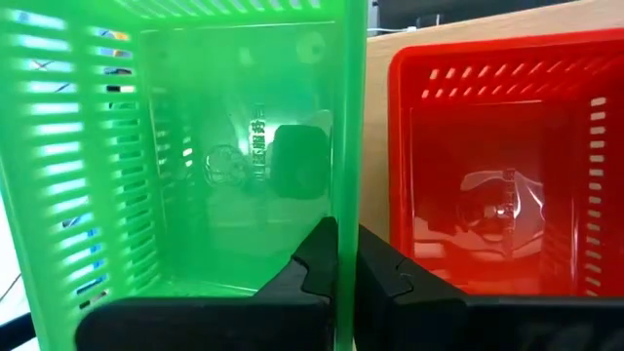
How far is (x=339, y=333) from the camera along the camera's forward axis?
0.08m

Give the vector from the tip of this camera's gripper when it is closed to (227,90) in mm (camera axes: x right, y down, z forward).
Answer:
(-62, -71, 78)

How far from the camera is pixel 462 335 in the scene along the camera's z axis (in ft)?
0.12

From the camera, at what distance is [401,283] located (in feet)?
0.20

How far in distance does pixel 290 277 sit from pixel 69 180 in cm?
15.2

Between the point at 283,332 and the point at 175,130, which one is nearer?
the point at 283,332

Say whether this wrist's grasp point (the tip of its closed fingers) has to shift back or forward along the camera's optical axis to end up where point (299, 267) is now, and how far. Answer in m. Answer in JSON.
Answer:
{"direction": "back", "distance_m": 0.041}

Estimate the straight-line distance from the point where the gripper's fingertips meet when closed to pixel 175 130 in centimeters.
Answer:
14.2

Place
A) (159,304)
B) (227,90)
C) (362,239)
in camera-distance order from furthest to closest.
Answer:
(227,90)
(362,239)
(159,304)

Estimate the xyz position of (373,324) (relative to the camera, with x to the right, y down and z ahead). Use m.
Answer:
(0.013, 0.032, 0.070)

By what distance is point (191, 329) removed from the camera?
0.04 meters

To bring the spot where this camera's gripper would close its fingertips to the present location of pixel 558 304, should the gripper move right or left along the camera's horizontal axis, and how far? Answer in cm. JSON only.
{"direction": "right", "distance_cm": 1.7}

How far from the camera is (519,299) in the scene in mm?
35

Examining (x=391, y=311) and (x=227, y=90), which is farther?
(x=227, y=90)

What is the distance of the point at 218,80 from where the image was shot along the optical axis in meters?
0.19

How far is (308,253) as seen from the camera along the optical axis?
7.6 cm

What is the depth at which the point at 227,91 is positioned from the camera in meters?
0.19

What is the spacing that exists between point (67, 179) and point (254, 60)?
0.378ft

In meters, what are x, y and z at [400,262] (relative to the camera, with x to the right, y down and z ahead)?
(0.020, 0.019, 0.072)

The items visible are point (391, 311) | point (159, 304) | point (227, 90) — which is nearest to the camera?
point (159, 304)

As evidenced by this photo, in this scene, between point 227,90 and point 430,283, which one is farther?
point 227,90

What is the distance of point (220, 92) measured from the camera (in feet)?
0.62

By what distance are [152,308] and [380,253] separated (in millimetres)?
55

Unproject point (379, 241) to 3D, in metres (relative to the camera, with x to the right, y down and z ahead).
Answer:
(0.018, 0.017, 0.085)

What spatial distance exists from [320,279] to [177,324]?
33 mm
